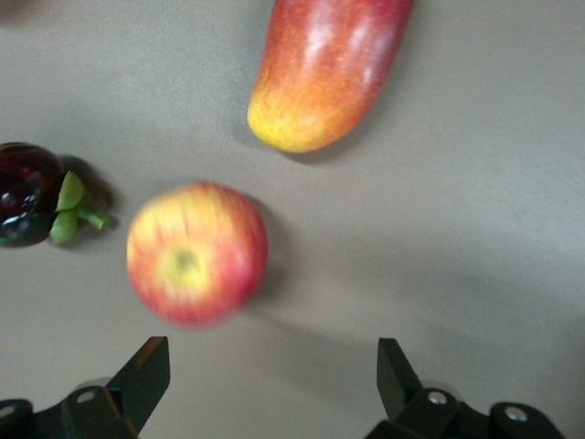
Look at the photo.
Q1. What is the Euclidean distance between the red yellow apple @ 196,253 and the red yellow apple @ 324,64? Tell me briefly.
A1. It's about 105 millimetres.

